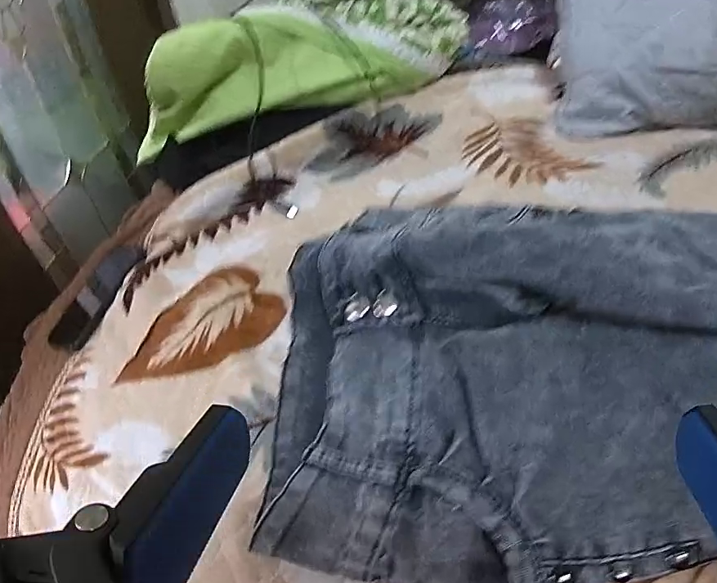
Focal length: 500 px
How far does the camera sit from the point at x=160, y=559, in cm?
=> 8 cm
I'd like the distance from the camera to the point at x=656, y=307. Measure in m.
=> 0.29 m
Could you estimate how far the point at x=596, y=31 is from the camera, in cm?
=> 49 cm
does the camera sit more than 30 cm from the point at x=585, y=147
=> yes
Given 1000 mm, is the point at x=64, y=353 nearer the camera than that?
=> yes
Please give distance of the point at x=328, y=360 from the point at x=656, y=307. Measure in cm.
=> 23 cm
